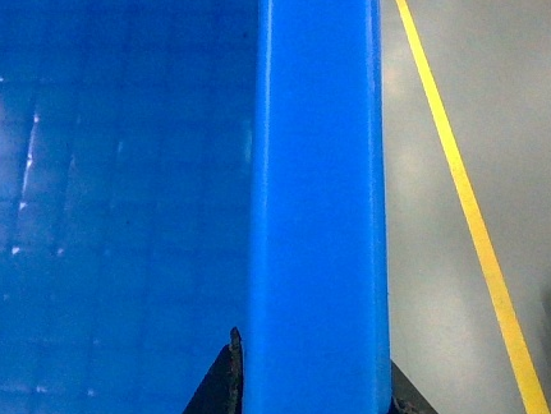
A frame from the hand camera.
In this photo, of the point at (26, 357) and the point at (119, 86), the more distant one is the point at (119, 86).
The point at (416, 409) lies at roughly 75 mm from the camera.
The point at (156, 150) and the point at (157, 330) are 83 mm apart.
The real-world distance between the point at (416, 409) and the point at (148, 405) is approximately 158 mm.
In this image, the depth of the point at (188, 313) is roughly 217 mm.
The camera sees the point at (157, 330) at a depth of 215 mm.
The point at (156, 150) appears at a camera distance of 239 mm.
